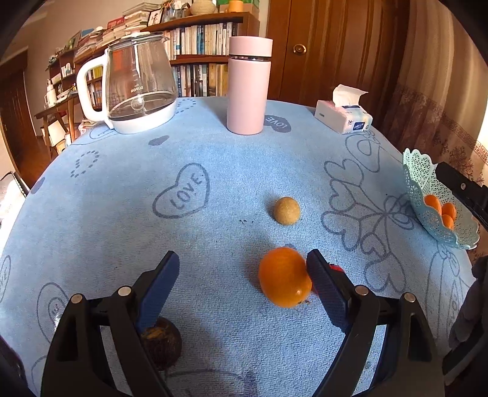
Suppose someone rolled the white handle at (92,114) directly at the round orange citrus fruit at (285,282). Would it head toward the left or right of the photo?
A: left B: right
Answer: B
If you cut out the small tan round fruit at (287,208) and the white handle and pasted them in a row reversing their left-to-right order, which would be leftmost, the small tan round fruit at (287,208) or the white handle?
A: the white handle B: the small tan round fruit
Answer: B
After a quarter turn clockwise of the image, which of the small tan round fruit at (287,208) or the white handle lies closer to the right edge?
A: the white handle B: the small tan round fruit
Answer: A
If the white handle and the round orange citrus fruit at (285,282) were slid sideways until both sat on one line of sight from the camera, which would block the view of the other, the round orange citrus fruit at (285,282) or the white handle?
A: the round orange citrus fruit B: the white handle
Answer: A
